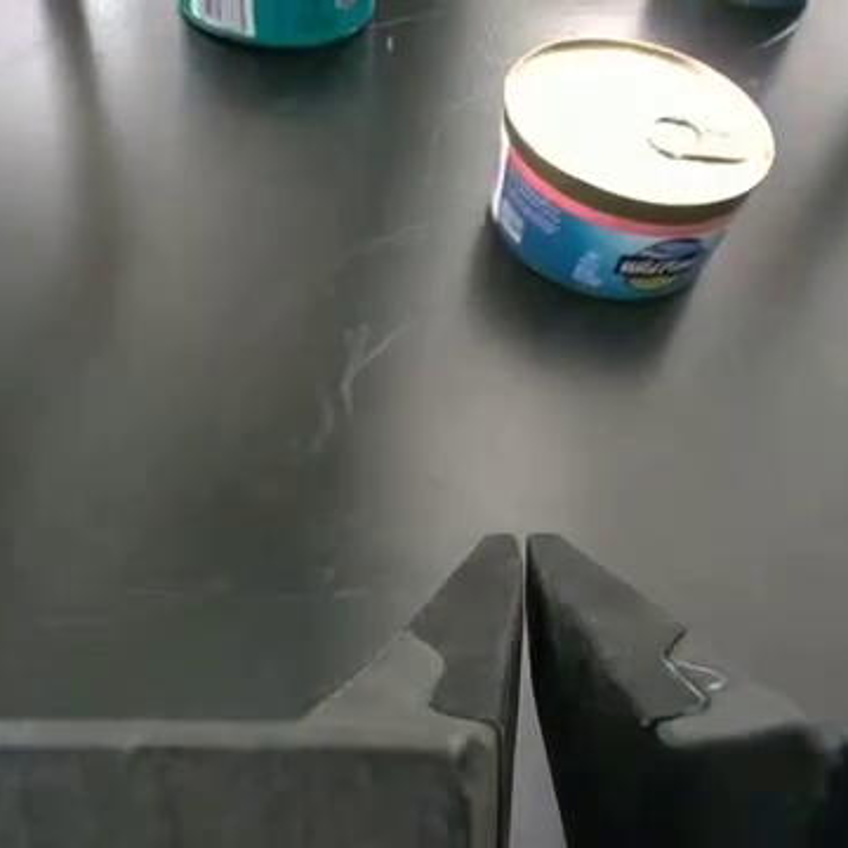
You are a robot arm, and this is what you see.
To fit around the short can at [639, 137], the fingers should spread 7.3 cm.
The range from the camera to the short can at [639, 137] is 23.1 cm.
